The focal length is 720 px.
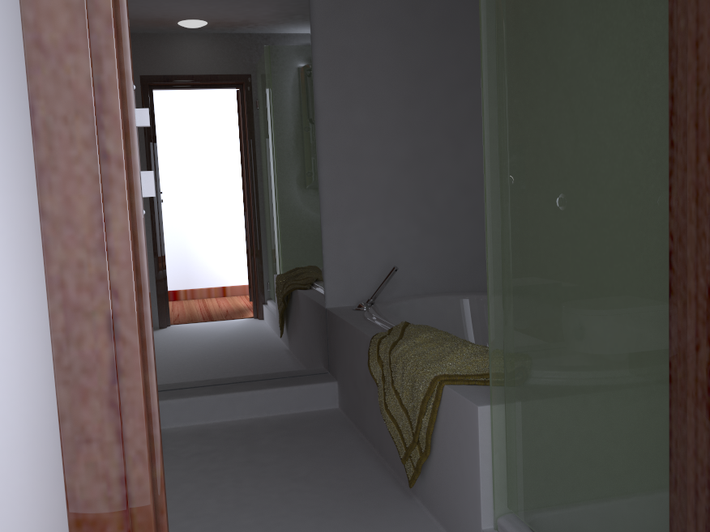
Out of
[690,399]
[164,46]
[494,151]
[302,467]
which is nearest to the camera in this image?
[690,399]

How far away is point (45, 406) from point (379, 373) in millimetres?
1847

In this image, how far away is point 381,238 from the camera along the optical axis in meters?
3.57

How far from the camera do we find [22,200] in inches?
27.7

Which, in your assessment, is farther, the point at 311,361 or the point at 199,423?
the point at 311,361

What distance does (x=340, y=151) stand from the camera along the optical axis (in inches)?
137

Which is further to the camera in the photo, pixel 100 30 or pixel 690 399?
pixel 690 399

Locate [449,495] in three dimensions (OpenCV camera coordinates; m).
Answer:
(0.27, 0.66, 2.06)

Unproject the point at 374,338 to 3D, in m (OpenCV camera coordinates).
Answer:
(0.07, 0.27, 2.67)

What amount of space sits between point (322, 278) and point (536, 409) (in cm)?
194

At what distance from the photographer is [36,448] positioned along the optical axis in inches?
28.6

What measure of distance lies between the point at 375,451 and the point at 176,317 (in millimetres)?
1158

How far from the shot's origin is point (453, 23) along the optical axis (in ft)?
11.7

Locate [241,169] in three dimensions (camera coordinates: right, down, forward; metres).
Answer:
(-0.53, -0.45, 3.34)

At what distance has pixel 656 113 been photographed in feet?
3.91

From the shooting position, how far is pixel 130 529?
27.8 inches

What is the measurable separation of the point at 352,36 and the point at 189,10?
2.52 ft

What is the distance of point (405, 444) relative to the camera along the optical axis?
7.51 feet

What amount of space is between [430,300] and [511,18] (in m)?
2.00

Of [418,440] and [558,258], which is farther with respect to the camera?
[418,440]

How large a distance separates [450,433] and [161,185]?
6.19 ft

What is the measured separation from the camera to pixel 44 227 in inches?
26.1

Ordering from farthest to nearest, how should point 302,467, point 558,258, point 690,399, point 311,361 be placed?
1. point 311,361
2. point 302,467
3. point 558,258
4. point 690,399
